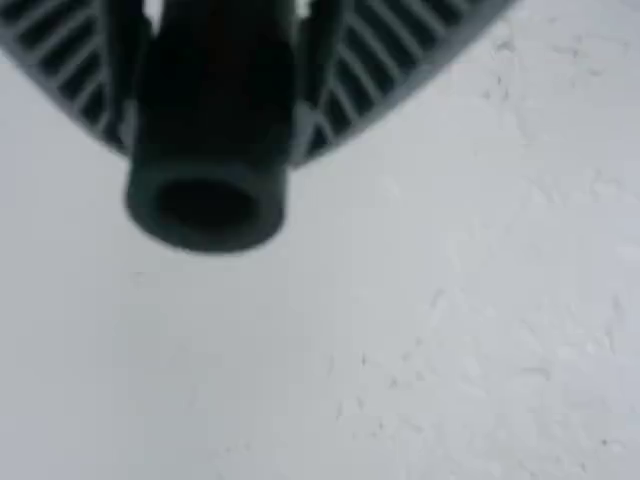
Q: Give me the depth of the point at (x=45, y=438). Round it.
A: 24 centimetres.
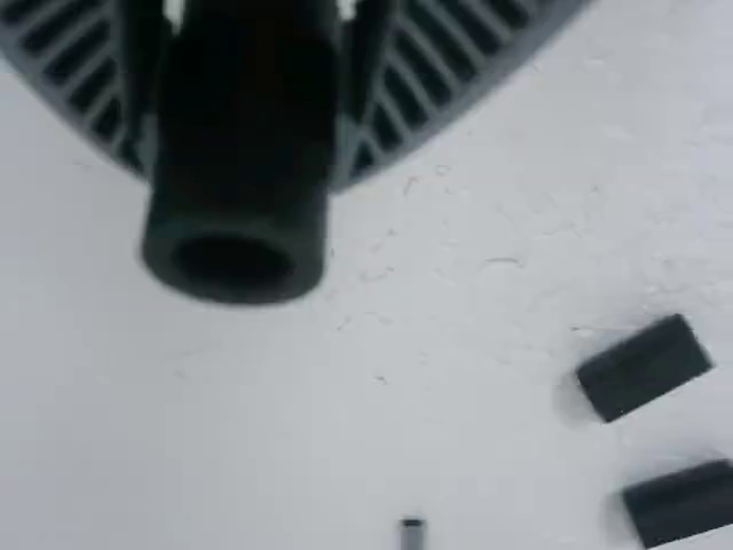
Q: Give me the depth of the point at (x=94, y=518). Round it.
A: 25 centimetres.
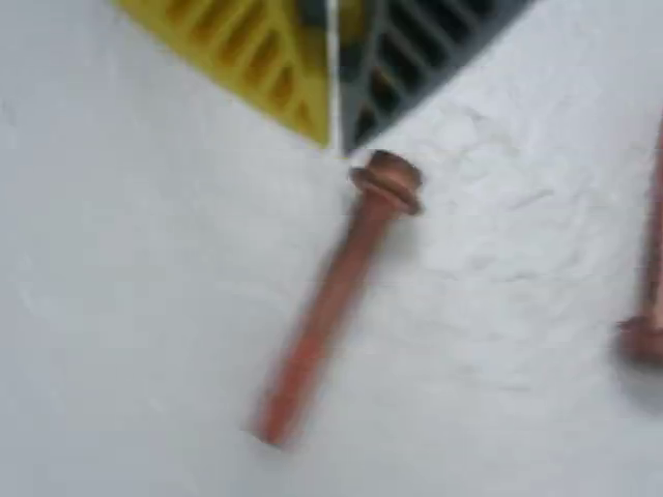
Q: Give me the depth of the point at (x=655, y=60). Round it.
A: 21 centimetres.
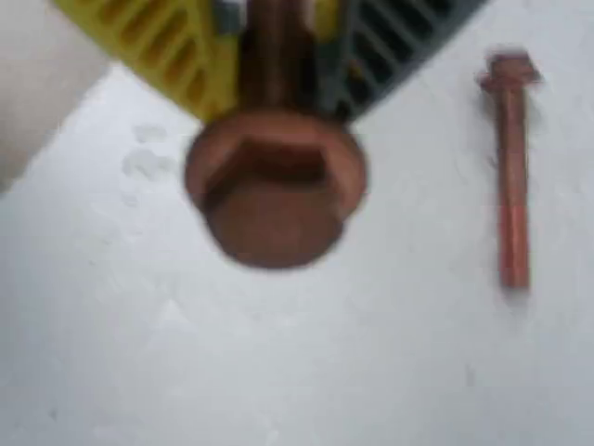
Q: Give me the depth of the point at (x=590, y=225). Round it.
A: 25 centimetres.
